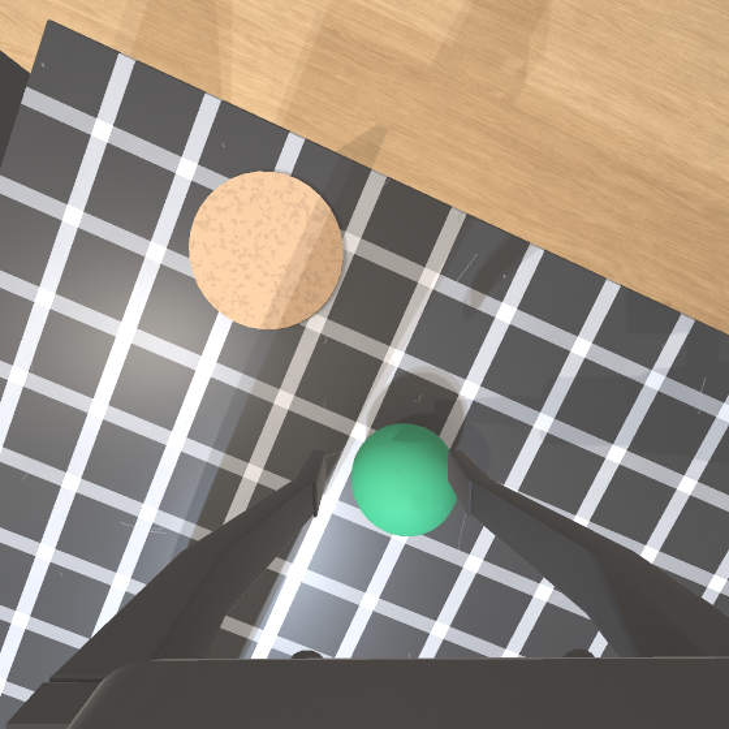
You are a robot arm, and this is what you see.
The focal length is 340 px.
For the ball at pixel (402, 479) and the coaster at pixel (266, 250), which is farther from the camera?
the coaster
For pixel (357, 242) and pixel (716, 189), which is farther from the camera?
pixel (716, 189)
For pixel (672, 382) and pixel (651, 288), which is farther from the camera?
pixel (651, 288)
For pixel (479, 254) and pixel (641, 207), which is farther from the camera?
pixel (641, 207)
